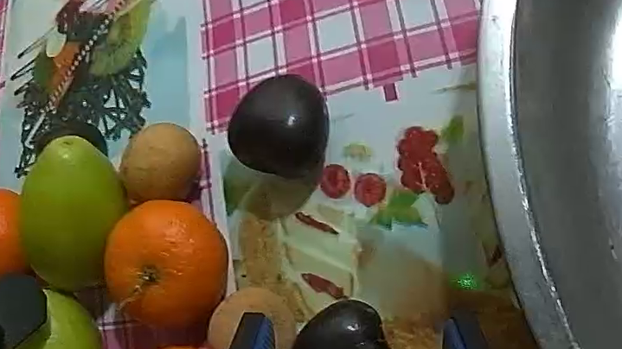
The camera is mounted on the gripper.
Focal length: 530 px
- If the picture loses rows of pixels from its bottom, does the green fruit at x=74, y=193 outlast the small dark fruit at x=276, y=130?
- no
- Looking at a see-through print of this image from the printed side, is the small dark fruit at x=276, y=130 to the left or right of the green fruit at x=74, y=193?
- right
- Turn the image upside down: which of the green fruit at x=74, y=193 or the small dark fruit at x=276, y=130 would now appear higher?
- the green fruit
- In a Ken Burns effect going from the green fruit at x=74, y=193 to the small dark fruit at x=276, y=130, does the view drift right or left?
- right
